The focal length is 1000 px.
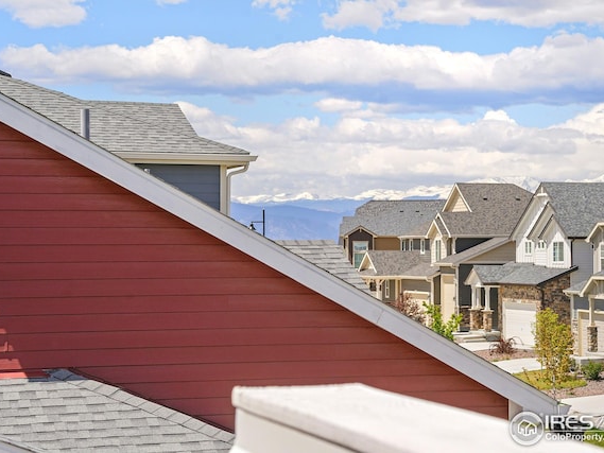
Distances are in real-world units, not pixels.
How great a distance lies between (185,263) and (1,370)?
216 cm

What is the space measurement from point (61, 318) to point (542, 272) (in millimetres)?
47070

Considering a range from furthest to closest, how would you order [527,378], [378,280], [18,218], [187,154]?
[378,280], [527,378], [187,154], [18,218]

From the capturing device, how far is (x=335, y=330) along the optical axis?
10.9 meters

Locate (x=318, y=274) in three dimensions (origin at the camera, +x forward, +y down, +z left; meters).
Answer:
(10.64, 0.51, -0.18)

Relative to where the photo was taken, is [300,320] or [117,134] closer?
[300,320]

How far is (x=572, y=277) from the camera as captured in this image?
175 ft

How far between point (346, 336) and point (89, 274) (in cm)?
283

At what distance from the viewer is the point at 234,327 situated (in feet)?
35.0

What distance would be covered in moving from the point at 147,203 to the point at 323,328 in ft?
7.60

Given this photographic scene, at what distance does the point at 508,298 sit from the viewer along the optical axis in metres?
57.0

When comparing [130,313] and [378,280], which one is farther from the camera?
[378,280]

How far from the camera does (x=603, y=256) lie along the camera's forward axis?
47.6 m

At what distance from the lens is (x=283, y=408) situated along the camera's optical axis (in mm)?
2549

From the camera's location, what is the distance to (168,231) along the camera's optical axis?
10592 mm

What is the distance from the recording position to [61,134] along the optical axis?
1025cm

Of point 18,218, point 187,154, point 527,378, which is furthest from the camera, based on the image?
point 527,378

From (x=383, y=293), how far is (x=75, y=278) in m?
67.7

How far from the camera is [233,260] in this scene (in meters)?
10.7

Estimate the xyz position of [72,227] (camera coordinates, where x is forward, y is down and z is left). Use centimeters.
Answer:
(1044, 1, 239)

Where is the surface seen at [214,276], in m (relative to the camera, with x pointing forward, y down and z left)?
(10.65, 0.53, 0.93)

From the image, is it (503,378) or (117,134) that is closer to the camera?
(503,378)

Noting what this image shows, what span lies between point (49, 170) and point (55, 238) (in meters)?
0.71
